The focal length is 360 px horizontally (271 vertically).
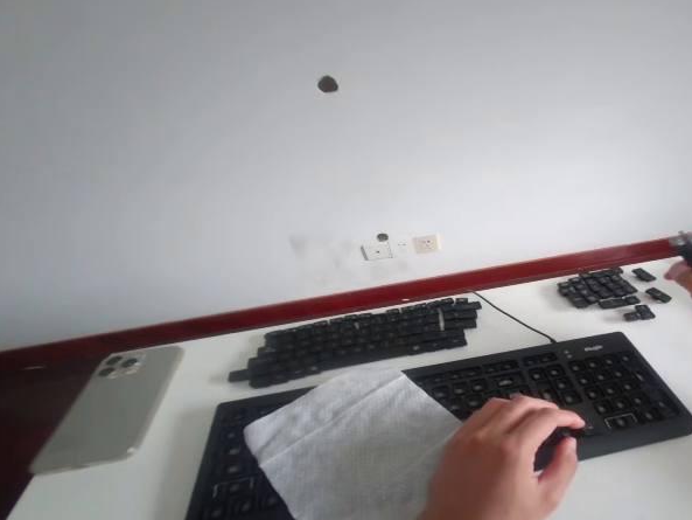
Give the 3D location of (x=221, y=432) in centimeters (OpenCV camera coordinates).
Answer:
(-11.2, 20.9, 36.6)

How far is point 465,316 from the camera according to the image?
42.5 cm

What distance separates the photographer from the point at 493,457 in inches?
8.02

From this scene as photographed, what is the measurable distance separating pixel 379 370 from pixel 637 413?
259mm

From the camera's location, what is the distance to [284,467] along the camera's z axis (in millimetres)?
308

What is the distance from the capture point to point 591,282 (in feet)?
1.37

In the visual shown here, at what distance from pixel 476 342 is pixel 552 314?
0.11 metres

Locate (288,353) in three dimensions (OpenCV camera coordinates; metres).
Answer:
(-0.064, 0.140, 0.445)

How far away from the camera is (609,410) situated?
9.92 inches

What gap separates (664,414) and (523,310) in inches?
8.35

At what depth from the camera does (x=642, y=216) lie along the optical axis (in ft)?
3.64

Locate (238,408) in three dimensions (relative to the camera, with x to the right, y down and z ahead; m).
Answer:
(-0.101, 0.189, 0.382)

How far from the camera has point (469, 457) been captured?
0.22 m

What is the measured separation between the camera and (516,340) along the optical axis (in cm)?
36.5

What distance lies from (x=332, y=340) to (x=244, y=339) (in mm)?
110

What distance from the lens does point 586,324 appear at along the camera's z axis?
357 millimetres
